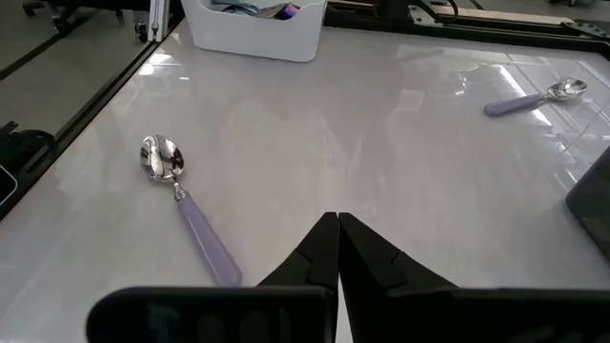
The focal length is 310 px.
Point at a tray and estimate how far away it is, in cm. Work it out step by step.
Pixel: (257, 27)
Edges: (191, 31), (320, 31)
Apparent size = 320 - 191 = 129 px
Real size ~ 17.3 cm
Distance = focal length * real size / apparent size = 310 * 17.3 / 129 = 41.6 cm
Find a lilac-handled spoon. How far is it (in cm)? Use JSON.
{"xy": [186, 206], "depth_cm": 25.3}
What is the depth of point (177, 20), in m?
0.495
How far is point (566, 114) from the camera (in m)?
0.397
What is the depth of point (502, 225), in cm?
26.7
